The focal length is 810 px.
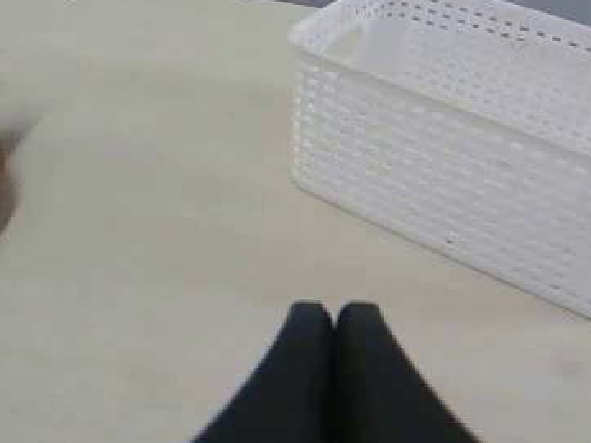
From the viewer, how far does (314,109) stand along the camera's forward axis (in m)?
0.417

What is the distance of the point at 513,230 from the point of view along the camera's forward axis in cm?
39.4

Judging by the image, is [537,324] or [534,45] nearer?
[537,324]

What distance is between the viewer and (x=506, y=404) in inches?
14.03

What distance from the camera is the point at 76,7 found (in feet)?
2.028

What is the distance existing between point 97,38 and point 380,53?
0.205 metres

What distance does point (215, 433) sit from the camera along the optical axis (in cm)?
8.3

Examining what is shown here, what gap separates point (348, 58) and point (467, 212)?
0.154m

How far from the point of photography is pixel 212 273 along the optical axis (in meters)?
0.401

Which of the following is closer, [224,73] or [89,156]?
[89,156]

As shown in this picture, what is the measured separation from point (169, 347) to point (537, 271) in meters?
0.182

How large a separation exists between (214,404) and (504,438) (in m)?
0.121

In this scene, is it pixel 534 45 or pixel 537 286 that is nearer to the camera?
pixel 537 286

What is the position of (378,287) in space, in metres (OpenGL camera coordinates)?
(0.041, -0.033, -0.405)

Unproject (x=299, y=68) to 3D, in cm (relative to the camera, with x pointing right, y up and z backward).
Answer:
(0.2, 7.8, -40.7)

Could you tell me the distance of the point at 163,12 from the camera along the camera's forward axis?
0.627 m

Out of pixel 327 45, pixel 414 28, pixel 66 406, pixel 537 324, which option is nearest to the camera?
pixel 66 406

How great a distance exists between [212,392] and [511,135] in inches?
6.76

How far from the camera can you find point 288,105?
1.757ft

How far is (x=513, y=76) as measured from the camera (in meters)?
0.534

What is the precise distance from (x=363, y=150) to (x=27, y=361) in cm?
18.7

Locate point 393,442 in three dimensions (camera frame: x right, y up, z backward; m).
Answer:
(0.010, -0.022, -0.081)

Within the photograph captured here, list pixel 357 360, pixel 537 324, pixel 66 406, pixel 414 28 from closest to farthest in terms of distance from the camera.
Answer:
pixel 357 360
pixel 66 406
pixel 537 324
pixel 414 28
